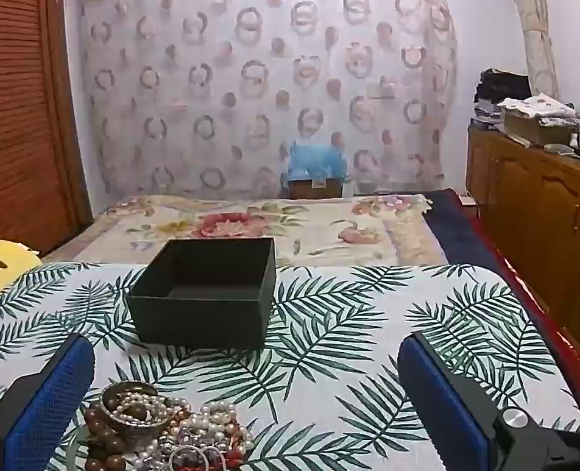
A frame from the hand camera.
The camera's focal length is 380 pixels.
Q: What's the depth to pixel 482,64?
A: about 193 cm
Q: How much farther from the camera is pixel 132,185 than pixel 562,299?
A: about 108 cm
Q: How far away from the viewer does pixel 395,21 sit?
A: about 187 cm
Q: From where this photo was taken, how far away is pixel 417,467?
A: about 21 cm
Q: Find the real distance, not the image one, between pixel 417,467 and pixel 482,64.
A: about 237 cm
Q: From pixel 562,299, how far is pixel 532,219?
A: about 40 cm
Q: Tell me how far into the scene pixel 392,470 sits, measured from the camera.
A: about 21 cm
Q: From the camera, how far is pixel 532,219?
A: about 146 cm
